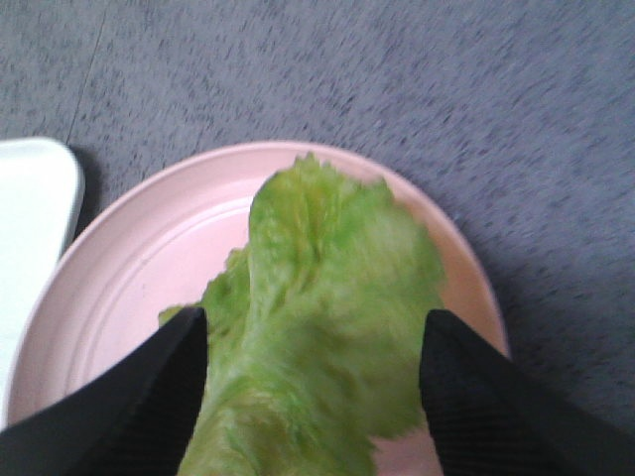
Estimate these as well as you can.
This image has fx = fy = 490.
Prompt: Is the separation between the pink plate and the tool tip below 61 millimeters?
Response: Nope.

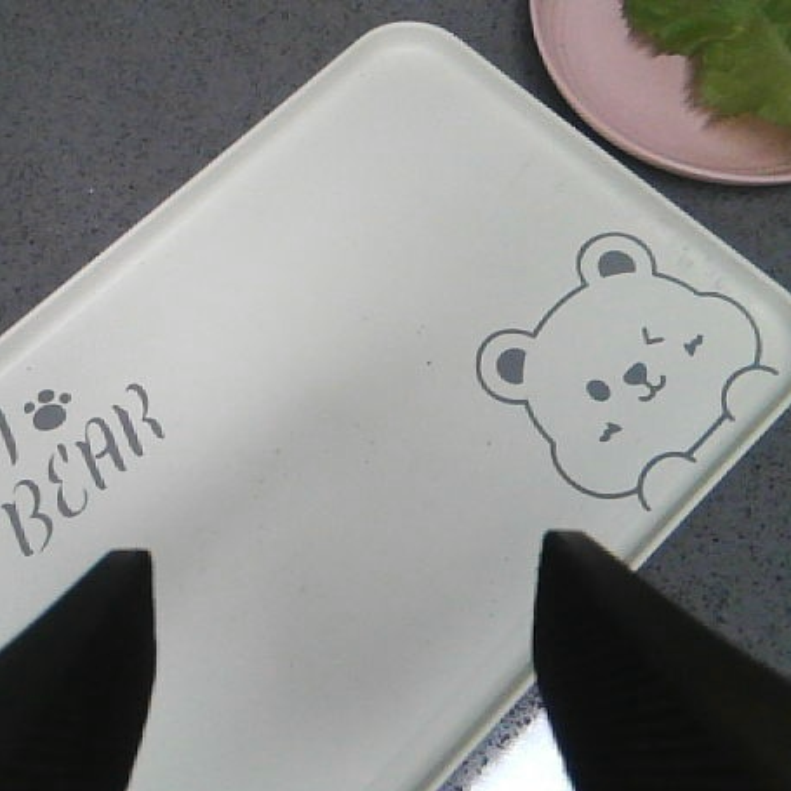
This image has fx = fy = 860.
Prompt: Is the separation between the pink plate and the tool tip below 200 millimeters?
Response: Nope.

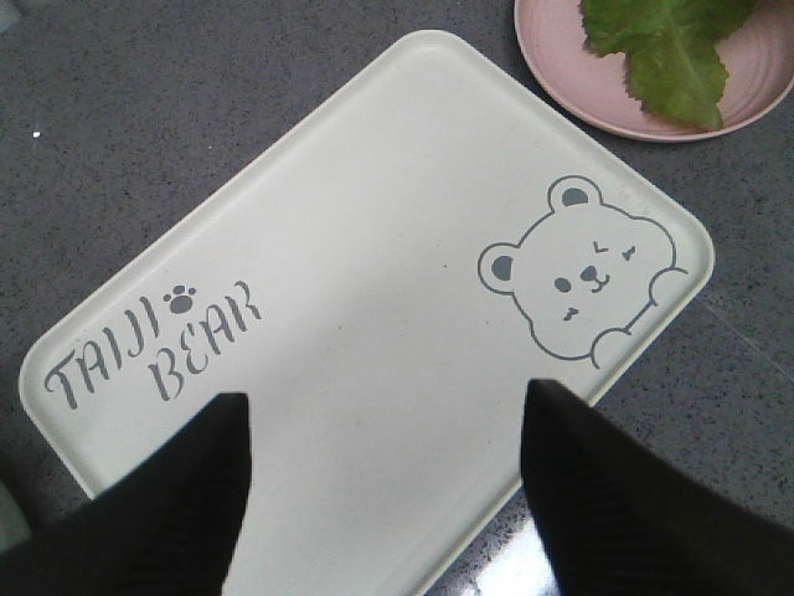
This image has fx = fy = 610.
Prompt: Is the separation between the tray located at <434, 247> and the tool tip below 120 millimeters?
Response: Nope.

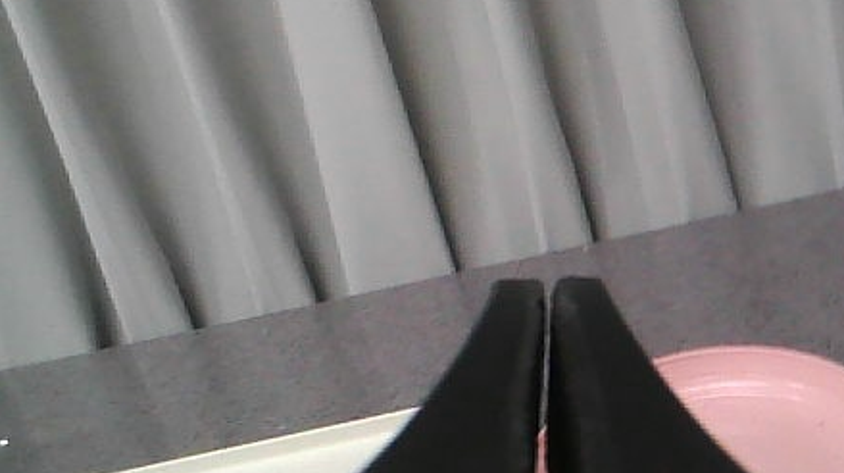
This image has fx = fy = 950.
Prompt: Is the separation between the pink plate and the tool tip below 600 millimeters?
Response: Yep.

